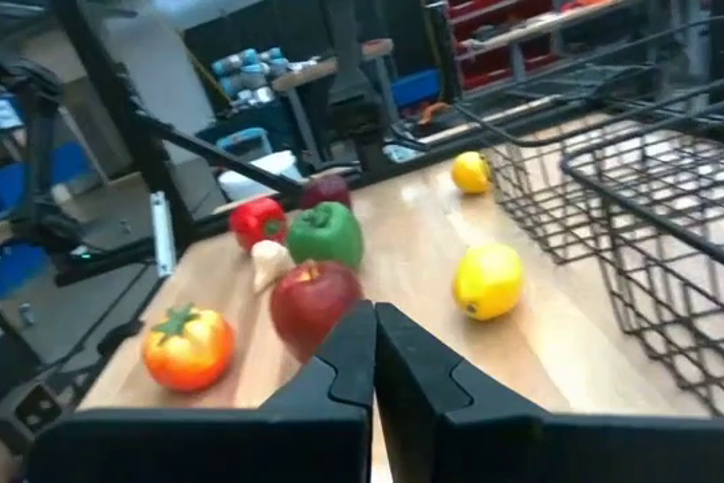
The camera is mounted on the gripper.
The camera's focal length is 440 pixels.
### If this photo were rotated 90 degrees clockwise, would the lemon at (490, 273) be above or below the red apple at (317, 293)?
below

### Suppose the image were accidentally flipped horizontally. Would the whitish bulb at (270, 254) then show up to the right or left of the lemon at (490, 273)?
right

